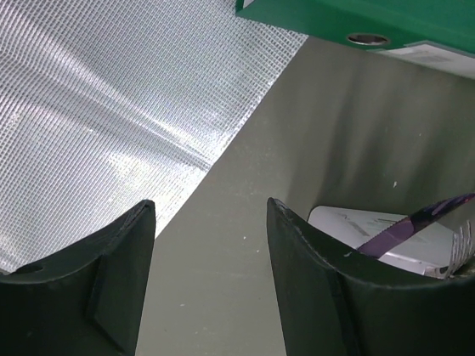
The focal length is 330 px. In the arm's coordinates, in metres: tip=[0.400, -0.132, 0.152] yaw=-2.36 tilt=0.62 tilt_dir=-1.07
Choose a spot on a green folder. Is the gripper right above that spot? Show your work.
Green folder: pixel (408, 10)
Where the gripper would land: (180, 144)
Gap right in the image ≈ 0.126 m
Gap up in the image ≈ 0.092 m
Image right, in the arm's axes = (cos(yaw), sin(yaw)) = (cos(-2.36), sin(-2.36)) = (-0.710, -0.704)
Image up, in the arm's axes = (-sin(yaw), cos(yaw)) = (0.704, -0.710)
Move = gap right × image right + gap up × image up = 0.126 × (-0.710, -0.704) + 0.092 × (0.704, -0.710) = (-0.025, -0.154) m
New position = tip + move = (0.400, -0.132) + (-0.025, -0.154) = (0.375, -0.286) m
Distance to move = √((-0.025)² + (-0.154)²) = 0.156 m
Lined up (within 0.02 m)? 0.156 ≥ 0.02, so no
